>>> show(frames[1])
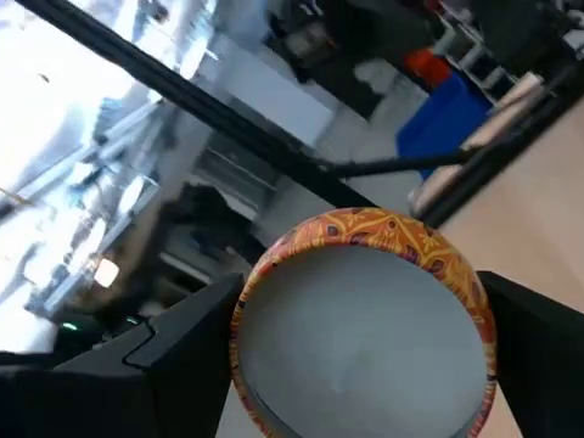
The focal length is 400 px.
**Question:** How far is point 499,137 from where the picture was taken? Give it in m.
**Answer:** Around 0.641 m.

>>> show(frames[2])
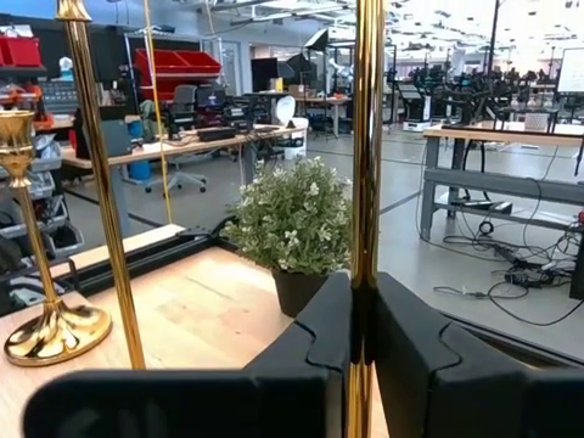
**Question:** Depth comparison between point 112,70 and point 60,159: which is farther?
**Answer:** Point 112,70.

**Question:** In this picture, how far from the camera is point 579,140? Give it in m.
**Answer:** Around 2.194 m.

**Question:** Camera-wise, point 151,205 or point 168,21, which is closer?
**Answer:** Point 151,205.

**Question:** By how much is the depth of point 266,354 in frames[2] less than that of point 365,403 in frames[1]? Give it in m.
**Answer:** 0.027 m.

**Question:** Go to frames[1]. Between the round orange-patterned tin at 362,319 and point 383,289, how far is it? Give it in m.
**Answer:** Around 0.008 m.

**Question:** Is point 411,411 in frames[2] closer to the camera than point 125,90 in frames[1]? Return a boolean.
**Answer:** True

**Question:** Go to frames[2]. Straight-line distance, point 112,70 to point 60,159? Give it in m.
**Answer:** Around 3.357 m.

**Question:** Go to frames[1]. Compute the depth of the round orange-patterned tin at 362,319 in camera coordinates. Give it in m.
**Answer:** Around 0.087 m.

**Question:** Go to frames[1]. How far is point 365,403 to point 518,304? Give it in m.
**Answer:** Around 0.041 m.

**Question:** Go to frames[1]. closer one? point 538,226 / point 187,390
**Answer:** Point 187,390.

